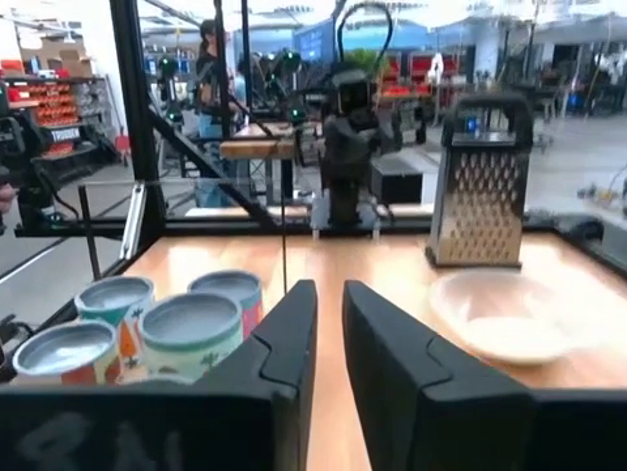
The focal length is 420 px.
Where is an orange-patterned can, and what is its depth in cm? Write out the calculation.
Position in the image: (65, 355)
Edge pixels: (16, 352), (116, 352)
Size in the image = 116 − 16 = 100 px
Physical size ≈ 6.7 cm
Depth = focal length × physical size / size in the image = 420 × 6.7 / 100 = 28.1 cm
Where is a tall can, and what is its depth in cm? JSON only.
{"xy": [118, 298], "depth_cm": 35.9}
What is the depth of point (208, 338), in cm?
24.1
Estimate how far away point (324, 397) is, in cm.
37.5
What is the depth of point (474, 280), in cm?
49.8
